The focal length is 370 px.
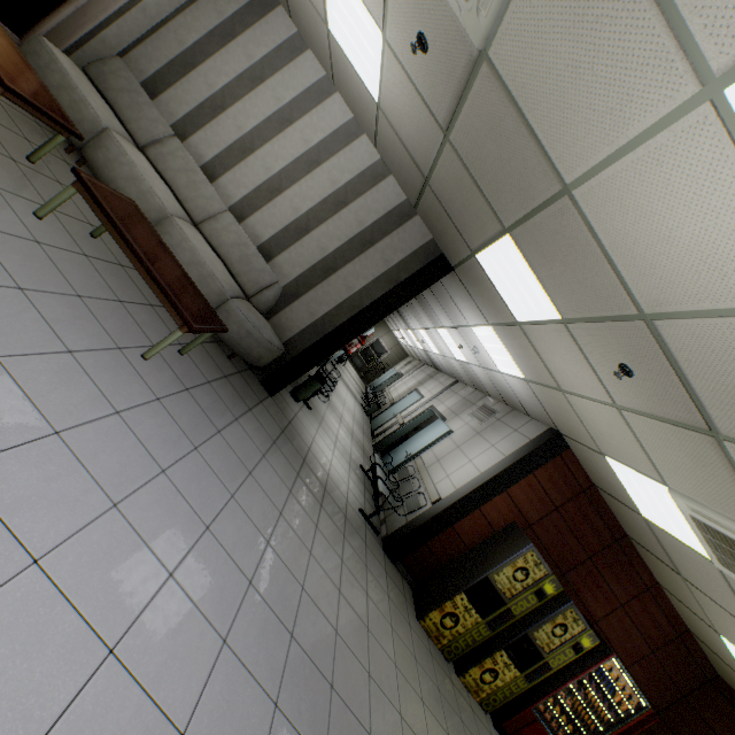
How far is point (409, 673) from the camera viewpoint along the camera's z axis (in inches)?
156

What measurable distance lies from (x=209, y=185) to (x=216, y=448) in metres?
3.86

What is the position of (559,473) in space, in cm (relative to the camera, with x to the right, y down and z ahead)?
(299, 165, 571)

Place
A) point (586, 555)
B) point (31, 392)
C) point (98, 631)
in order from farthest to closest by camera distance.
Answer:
point (586, 555) > point (31, 392) > point (98, 631)

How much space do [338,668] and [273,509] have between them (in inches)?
54.0

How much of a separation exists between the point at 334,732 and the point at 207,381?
3112 mm

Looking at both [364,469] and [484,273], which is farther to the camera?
[364,469]

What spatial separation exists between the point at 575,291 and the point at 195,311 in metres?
3.29

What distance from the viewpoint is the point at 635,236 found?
214cm

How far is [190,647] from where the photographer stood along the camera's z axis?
1.91m

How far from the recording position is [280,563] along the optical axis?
3.09 metres

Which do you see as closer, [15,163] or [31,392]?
[31,392]

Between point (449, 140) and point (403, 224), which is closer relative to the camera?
point (449, 140)

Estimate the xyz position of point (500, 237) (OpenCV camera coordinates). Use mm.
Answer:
(1296, -1273, 3590)

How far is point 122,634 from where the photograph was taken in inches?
65.3

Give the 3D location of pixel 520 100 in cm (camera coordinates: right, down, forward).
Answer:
(95, -165, 228)

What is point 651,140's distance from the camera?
1.72 metres

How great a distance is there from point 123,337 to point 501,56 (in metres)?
3.39

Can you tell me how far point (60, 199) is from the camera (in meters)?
3.02

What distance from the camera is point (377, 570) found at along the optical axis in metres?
5.00

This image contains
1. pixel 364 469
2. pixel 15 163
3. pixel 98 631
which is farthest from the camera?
pixel 364 469

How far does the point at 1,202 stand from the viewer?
275cm

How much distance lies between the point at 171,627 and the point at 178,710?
1.12ft
